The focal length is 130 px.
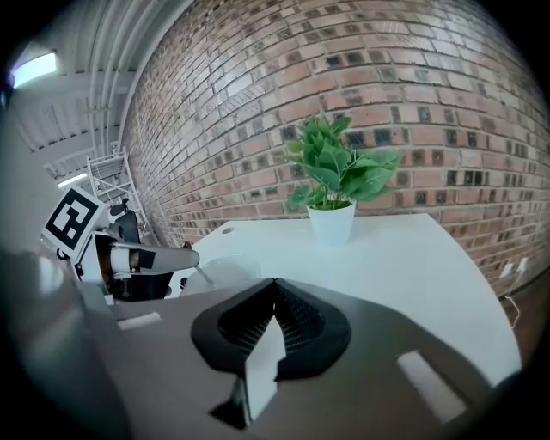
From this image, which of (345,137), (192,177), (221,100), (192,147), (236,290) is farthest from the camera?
(192,177)

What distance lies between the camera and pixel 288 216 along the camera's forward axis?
0.475 metres

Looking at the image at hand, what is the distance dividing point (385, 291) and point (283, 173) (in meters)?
0.399

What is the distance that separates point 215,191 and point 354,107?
622 mm

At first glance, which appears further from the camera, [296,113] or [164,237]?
[164,237]

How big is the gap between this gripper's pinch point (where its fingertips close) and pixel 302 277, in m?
0.152

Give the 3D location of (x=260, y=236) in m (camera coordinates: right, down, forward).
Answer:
(-0.047, 0.069, 0.413)

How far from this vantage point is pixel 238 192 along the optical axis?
1.744 feet

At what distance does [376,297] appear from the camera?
148 millimetres

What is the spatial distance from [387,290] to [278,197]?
39.7cm

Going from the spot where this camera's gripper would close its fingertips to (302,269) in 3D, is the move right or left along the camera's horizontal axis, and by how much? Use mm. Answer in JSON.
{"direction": "right", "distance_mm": 62}

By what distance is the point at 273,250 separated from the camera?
33.2cm

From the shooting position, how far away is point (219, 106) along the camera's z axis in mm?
398

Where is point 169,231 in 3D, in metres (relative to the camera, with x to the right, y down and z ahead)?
(-1.112, 0.170, 1.147)

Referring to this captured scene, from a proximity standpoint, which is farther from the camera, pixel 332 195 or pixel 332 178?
pixel 332 195

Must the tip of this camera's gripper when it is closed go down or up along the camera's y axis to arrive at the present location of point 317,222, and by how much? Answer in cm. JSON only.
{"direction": "up", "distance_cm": 3.9}

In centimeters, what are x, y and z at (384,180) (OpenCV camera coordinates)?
(17.5, -5.6, 17.0)

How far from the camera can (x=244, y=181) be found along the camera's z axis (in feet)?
1.625

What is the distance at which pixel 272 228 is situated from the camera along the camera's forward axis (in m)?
0.444

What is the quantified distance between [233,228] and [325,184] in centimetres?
41.8

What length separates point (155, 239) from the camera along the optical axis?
1.703 meters

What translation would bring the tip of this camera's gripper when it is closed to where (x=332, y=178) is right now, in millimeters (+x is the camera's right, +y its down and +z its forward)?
(108, -119, 111)

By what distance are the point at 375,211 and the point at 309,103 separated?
0.369 meters

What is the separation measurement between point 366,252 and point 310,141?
10.04 inches

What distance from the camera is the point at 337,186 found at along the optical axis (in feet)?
0.753

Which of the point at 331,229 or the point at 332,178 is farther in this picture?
the point at 331,229

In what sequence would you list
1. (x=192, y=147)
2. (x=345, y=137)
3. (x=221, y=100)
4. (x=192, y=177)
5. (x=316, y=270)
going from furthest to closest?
(x=192, y=177) > (x=192, y=147) > (x=221, y=100) > (x=345, y=137) > (x=316, y=270)
